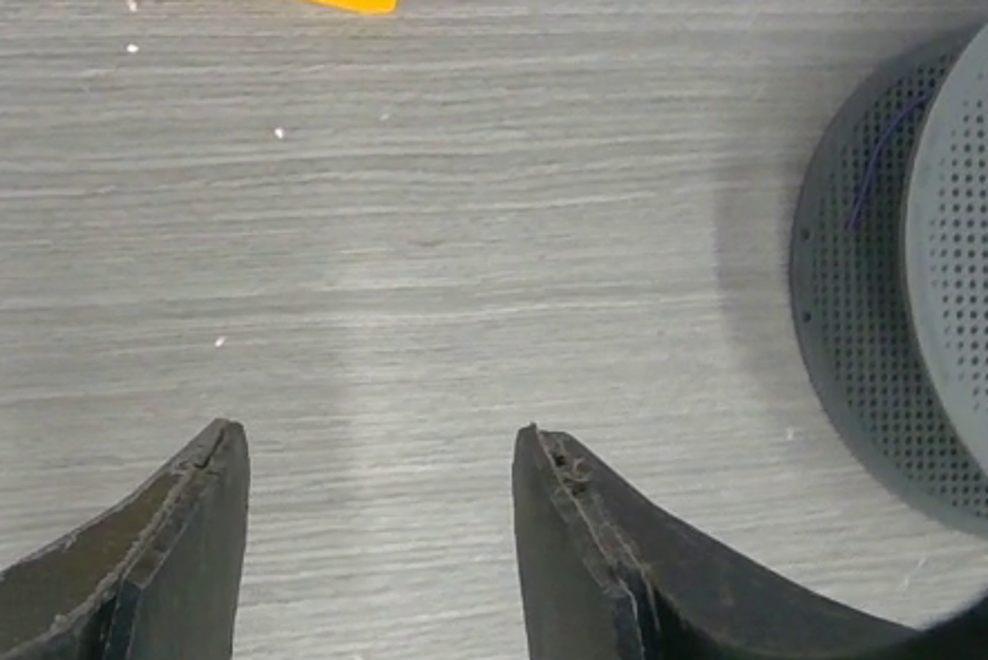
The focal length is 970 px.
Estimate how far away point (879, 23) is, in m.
0.36
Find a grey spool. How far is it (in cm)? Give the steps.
Pixel: (884, 410)
Endpoints: (866, 82), (935, 517)
Span in pixels = √((935 - 866)² + (517 - 82)²) = 440 px
Actual span ≈ 16.3 cm
Depth = focal length × actual span / span in pixels = 970 × 16.3 / 440 = 35.9 cm
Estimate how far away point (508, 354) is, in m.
0.34
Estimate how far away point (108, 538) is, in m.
0.10
